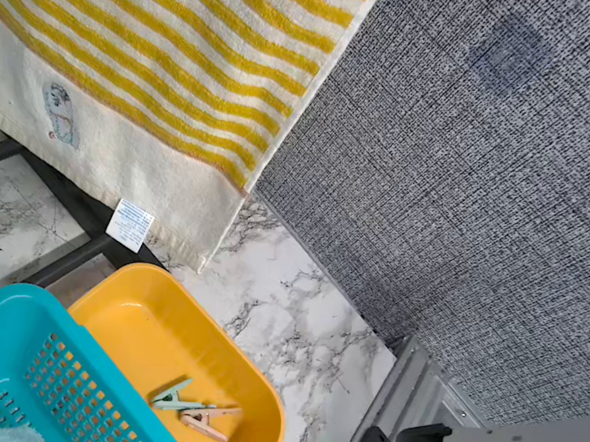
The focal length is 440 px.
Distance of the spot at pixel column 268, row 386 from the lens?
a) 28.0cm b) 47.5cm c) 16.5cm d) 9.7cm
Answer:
b)
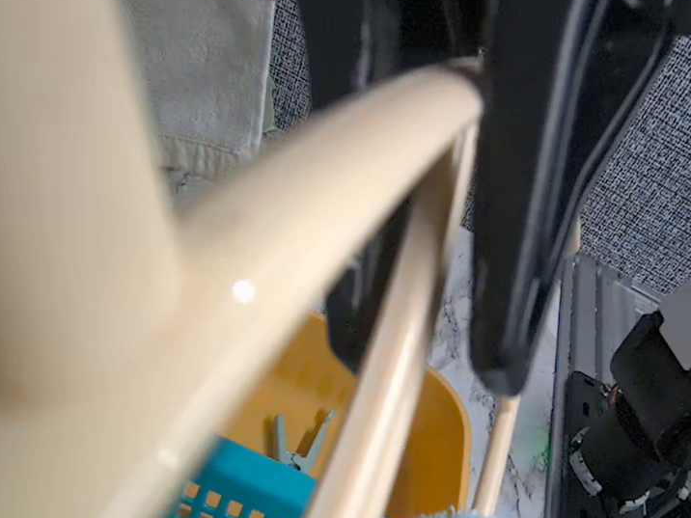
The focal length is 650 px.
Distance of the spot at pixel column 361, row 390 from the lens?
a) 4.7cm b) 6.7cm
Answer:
b)
